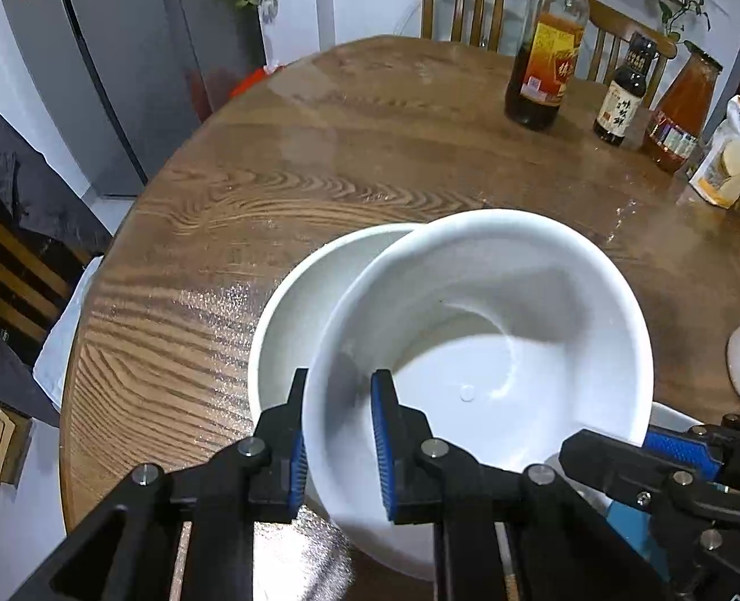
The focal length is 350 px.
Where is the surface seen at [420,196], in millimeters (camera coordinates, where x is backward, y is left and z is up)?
(-256, -39, 79)

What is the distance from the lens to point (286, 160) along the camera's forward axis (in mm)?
277

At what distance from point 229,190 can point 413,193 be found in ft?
0.486

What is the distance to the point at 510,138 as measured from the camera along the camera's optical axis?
0.307m

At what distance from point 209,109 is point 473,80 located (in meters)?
0.922

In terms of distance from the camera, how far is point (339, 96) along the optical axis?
337 millimetres

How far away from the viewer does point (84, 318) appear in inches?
7.70

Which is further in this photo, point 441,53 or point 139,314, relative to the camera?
point 441,53

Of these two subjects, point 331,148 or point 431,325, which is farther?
point 331,148

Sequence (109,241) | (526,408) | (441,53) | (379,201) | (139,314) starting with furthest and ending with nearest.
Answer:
(109,241) > (441,53) > (379,201) > (139,314) > (526,408)

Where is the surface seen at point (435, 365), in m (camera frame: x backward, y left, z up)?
(-0.133, -0.025, -0.025)

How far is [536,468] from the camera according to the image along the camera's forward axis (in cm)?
6.8

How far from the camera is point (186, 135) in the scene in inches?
37.88

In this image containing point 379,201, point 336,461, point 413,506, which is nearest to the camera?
point 413,506

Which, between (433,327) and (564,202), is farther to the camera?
(564,202)

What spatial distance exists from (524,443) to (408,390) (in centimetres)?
5.1

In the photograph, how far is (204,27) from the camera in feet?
2.397

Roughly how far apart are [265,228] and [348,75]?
0.867 ft

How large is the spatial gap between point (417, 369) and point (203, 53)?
1.153 metres

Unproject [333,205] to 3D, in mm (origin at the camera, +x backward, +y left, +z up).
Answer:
(-250, 26, 70)

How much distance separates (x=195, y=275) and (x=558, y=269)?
0.698ft

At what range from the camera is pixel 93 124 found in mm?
903

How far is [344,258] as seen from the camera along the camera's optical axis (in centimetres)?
15.5
